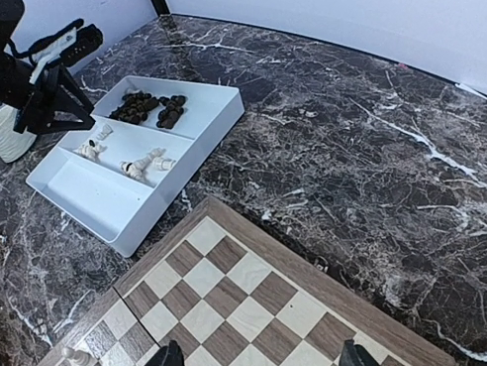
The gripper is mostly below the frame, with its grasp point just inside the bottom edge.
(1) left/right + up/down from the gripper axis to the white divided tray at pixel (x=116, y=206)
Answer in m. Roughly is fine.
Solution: left 0.19 / down 0.11
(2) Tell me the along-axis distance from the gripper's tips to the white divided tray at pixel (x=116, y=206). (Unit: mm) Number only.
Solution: 302
